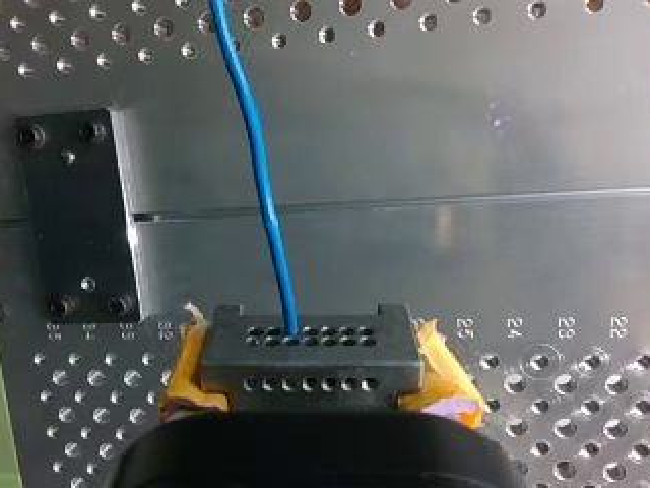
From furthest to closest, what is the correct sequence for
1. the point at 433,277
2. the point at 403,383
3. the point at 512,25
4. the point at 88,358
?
1. the point at 88,358
2. the point at 433,277
3. the point at 512,25
4. the point at 403,383

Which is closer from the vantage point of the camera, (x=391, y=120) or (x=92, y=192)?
(x=391, y=120)

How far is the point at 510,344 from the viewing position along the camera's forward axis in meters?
0.263

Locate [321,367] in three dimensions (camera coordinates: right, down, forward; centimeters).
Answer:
(-0.1, 2.4, 11.8)

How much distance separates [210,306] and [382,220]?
0.091m

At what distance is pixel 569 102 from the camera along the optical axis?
242mm

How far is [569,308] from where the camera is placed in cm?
25.7

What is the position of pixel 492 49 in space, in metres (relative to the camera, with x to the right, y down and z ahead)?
(0.065, -0.075, 0.243)

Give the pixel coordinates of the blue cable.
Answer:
[258,153]

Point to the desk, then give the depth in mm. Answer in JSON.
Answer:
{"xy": [525, 153], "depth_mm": 248}

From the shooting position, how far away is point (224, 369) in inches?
4.70

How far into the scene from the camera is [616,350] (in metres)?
0.256

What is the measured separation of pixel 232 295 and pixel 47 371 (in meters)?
0.110

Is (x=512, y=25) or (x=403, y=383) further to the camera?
(x=512, y=25)

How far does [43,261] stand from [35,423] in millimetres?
91

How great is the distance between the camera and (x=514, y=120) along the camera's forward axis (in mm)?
246

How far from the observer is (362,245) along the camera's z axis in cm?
26.6

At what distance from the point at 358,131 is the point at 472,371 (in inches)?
4.52

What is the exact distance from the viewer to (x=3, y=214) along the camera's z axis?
294 mm
